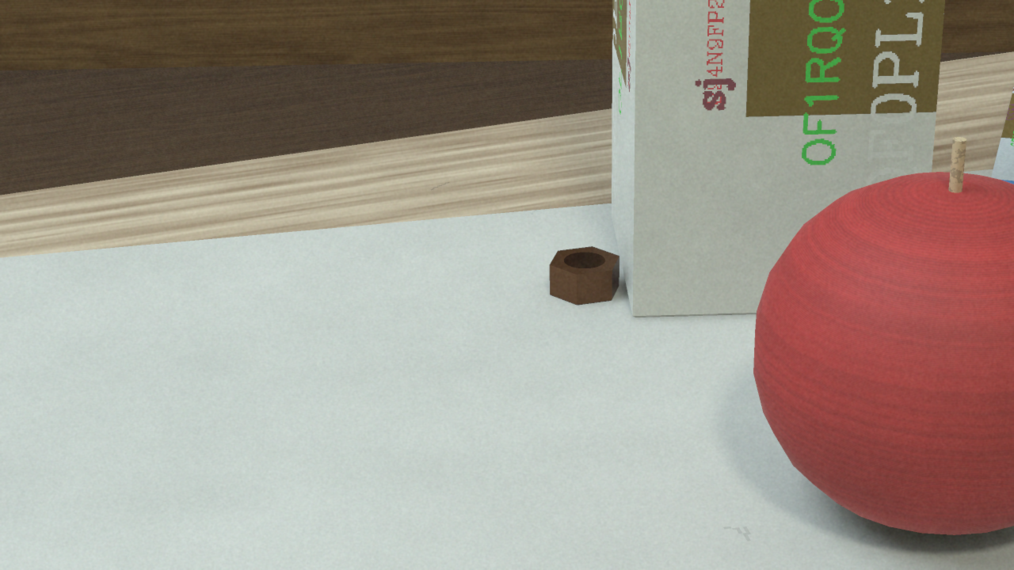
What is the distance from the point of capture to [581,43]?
10.502 feet

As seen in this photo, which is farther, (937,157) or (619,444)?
(937,157)

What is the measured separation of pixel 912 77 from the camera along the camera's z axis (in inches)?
17.44

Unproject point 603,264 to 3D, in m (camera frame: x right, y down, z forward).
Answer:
(0.024, -0.005, 0.476)

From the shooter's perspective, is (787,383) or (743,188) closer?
(787,383)

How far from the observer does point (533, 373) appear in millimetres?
440

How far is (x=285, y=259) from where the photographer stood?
504mm

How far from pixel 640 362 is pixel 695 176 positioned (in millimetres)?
47

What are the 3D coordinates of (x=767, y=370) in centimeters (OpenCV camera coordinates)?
(5.0, 1.6, 36.2)

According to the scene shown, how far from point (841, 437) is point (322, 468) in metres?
0.114

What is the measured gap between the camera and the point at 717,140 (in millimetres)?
448

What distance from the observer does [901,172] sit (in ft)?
1.485

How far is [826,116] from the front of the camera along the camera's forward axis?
17.57 inches

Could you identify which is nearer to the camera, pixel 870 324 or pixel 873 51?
pixel 870 324

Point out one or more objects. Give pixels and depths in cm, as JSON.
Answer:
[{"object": "nut", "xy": [584, 275], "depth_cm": 47.1}]

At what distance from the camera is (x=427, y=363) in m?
0.446

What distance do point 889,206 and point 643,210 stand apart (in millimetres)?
107

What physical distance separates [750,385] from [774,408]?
0.070m
